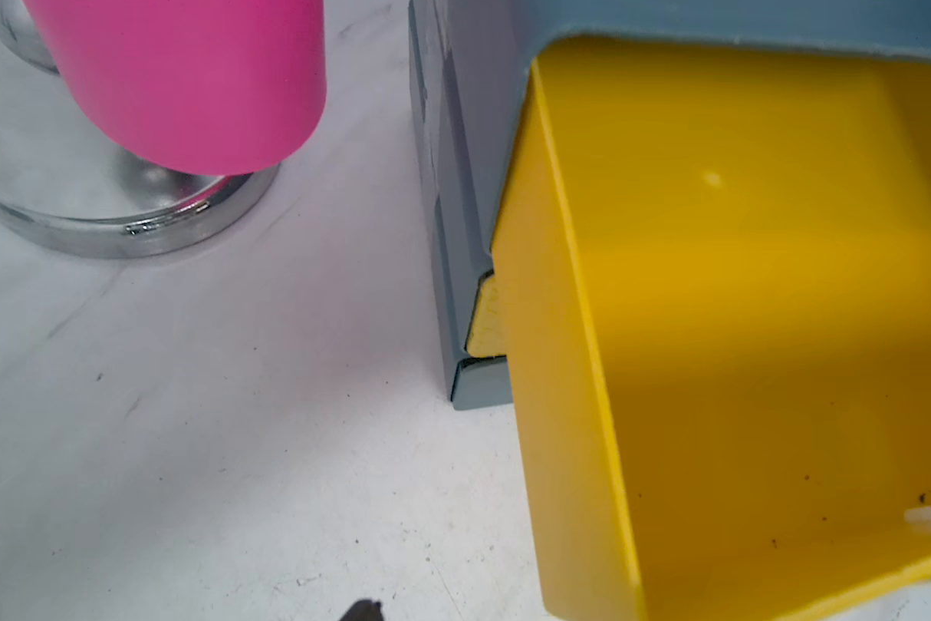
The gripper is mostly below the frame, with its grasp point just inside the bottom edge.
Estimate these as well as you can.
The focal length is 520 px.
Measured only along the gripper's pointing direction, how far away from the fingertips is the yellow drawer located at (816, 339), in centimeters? 8.7 centimeters
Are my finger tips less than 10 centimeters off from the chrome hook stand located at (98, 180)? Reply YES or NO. NO
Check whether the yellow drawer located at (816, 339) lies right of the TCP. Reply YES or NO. YES
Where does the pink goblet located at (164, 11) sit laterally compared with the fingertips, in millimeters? left 95 millimeters
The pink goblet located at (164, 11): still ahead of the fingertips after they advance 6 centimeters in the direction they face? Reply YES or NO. YES
